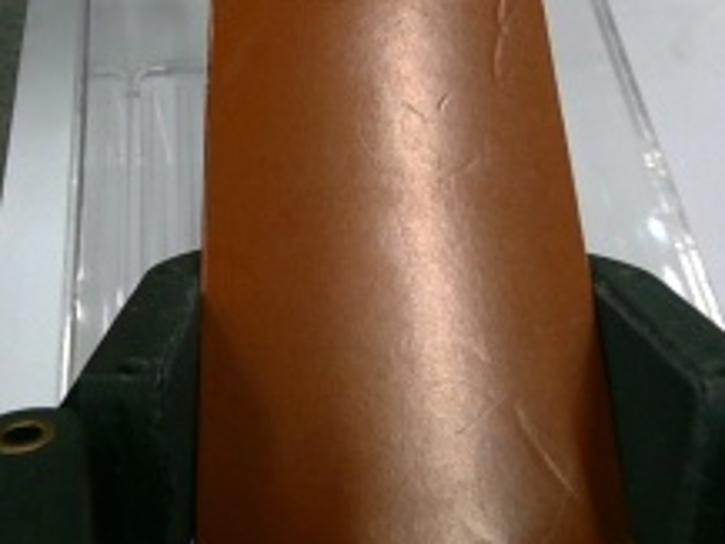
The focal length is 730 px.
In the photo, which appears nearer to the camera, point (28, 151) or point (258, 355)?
point (258, 355)

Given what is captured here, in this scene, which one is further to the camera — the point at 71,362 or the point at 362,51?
the point at 71,362

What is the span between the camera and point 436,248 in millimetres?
91

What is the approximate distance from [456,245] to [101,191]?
0.201m

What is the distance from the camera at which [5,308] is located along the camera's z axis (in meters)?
0.238

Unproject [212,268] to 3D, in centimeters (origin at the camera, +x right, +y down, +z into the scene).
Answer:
(-1.9, 0.0, 8.9)

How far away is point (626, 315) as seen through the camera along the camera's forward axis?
3.33 inches

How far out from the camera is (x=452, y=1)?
10.6 centimetres

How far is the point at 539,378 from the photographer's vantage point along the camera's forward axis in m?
0.087

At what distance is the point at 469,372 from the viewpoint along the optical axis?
0.087 metres

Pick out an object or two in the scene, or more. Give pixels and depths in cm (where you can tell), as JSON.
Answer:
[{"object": "clear tray", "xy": [125, 75]}, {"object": "brown leather case", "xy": [399, 275], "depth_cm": 9.0}]

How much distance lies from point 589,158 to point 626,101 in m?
0.038

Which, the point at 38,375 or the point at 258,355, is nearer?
the point at 258,355

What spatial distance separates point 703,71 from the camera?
12.68 inches

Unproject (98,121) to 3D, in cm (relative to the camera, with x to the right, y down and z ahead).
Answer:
(-10.1, -5.8, 27.3)

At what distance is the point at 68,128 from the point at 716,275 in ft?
0.820

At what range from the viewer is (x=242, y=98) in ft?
0.315

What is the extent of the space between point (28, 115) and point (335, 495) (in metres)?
0.242
